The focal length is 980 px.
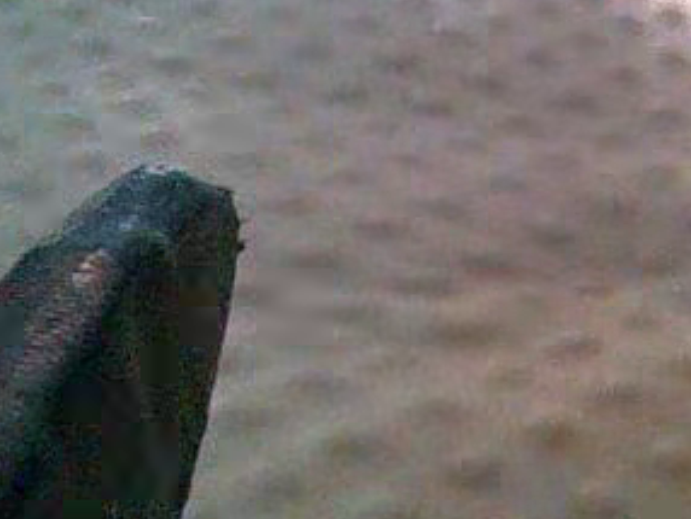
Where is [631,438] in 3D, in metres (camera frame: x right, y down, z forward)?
(0.060, 0.037, 0.203)

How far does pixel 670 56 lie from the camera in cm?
28.4

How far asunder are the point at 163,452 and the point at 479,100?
20.4 centimetres

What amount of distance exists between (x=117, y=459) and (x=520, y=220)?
180 millimetres

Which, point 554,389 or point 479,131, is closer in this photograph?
point 554,389

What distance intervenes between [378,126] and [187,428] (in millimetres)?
185

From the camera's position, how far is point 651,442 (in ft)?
0.66

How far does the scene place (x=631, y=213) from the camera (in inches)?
9.65

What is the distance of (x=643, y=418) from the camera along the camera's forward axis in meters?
0.21

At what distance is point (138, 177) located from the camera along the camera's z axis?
97mm

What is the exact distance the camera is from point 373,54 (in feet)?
0.95

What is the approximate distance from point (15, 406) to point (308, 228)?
183 millimetres

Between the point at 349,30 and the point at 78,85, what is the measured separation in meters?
0.08

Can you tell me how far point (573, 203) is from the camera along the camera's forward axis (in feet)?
0.81

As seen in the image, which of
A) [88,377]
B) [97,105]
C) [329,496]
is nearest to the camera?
[88,377]

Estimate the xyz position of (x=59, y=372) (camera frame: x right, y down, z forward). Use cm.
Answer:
(-1.9, 0.7, 7.0)

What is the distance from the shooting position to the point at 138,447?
83 millimetres

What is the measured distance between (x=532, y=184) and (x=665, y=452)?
81 mm

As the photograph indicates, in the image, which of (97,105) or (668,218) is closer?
(668,218)

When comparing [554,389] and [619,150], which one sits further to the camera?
[619,150]

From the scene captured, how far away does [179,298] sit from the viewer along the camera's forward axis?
0.296 feet

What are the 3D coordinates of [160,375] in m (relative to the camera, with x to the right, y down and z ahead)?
(-0.015, 0.009, 0.086)

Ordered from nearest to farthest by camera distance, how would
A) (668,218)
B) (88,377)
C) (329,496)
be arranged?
(88,377) → (329,496) → (668,218)
